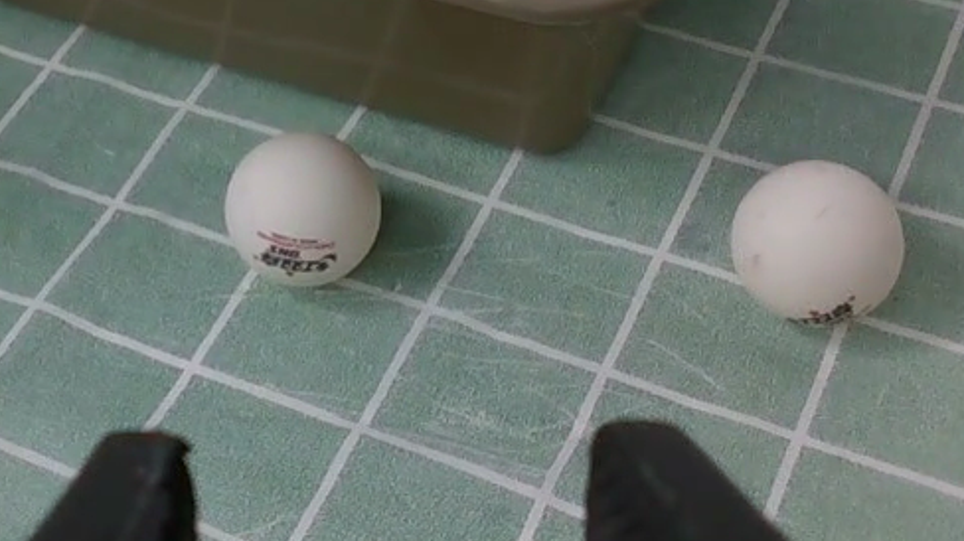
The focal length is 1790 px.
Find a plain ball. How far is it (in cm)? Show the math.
Pixel: (816, 220)
Endpoints: (731, 241), (903, 241)
Span in the image = 903 − 731 = 172 px
Physical span ≈ 4.0 cm
Distance from the camera = focal length × physical span ÷ span in the image = 1790 × 4.0 ÷ 172 = 41.6 cm
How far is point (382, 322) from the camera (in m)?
0.460
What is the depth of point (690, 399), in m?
0.435
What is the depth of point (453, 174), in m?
0.493
